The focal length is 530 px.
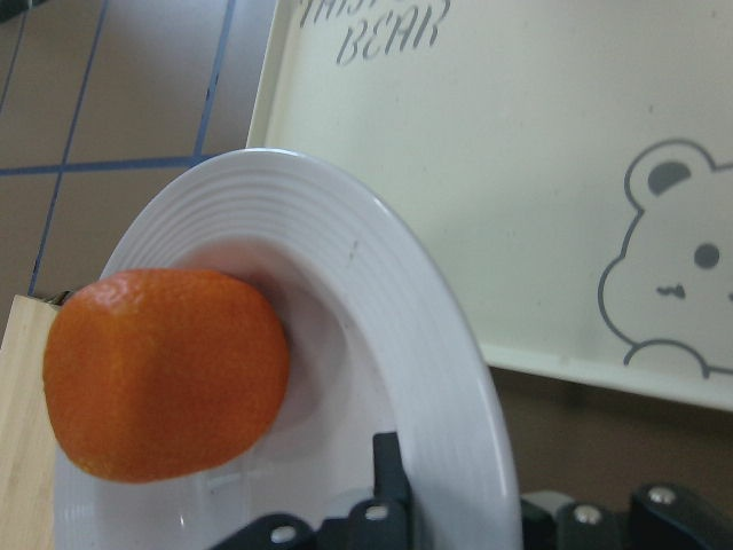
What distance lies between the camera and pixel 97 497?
0.716 feet

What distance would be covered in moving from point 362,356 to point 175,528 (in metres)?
0.13

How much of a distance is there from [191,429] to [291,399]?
0.115ft

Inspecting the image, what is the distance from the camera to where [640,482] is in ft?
0.73

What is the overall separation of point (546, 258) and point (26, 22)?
2.752 feet

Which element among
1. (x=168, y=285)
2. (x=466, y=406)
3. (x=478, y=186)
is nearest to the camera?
(x=466, y=406)

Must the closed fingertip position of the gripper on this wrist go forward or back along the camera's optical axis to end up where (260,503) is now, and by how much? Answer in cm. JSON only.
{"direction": "forward", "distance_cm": 3.6}

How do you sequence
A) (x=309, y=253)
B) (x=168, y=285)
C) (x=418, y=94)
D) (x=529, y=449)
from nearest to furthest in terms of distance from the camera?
(x=309, y=253), (x=168, y=285), (x=529, y=449), (x=418, y=94)

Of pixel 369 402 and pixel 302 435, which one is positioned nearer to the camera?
pixel 369 402

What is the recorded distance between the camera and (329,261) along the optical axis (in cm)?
13.3

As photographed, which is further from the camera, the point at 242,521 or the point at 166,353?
the point at 242,521

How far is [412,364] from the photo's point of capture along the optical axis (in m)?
0.12

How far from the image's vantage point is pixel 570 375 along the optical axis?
0.24 m

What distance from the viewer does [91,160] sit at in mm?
559

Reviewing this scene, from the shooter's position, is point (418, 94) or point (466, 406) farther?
point (418, 94)

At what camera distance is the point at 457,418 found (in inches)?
4.26

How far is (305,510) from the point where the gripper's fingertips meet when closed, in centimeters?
4.8

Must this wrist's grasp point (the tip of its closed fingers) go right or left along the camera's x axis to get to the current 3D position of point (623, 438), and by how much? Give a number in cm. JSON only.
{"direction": "right", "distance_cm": 9.8}

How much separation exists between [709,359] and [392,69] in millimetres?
244

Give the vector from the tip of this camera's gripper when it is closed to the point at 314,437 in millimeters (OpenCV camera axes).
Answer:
(-30, -4, 15)

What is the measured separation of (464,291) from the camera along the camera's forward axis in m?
0.28

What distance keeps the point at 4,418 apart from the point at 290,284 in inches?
21.05

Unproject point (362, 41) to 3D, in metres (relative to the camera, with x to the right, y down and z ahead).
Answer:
(-0.004, -0.159, 0.363)

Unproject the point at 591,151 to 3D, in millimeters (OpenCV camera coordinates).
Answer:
(109, -60, 261)

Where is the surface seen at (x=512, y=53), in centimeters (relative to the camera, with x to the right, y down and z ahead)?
(8.0, -12.3, 29.6)

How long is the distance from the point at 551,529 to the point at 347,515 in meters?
0.04

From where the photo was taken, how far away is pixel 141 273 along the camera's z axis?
16.5 cm
